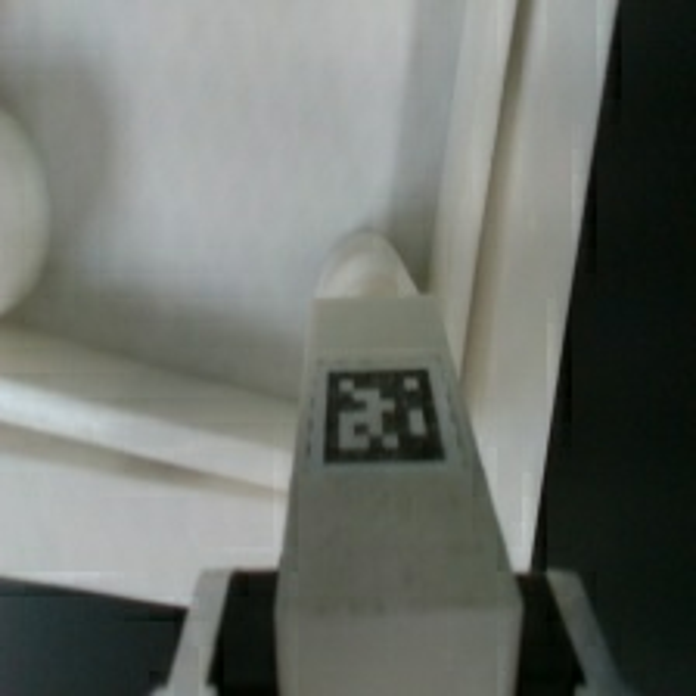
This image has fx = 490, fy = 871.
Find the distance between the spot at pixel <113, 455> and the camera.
135 millimetres
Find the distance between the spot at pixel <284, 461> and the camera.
138 millimetres
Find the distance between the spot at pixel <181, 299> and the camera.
154 millimetres
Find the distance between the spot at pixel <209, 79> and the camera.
146 millimetres
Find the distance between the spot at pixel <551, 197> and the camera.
133 millimetres
